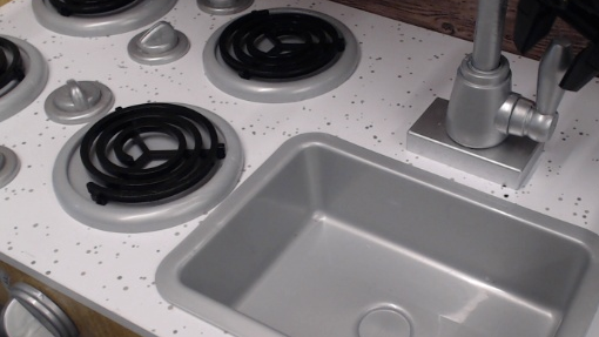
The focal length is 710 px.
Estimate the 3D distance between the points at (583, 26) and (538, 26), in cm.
3.9
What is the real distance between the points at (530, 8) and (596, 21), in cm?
3.9
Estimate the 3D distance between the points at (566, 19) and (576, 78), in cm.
3.6
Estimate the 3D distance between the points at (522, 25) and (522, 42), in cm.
1.4
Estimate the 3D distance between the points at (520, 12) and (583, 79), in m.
0.056
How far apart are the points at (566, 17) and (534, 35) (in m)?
0.040
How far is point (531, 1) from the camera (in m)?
0.426
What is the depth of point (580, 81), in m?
0.440
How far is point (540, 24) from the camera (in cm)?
45.5
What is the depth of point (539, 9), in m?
0.430
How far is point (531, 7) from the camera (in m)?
0.429
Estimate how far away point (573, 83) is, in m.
0.446
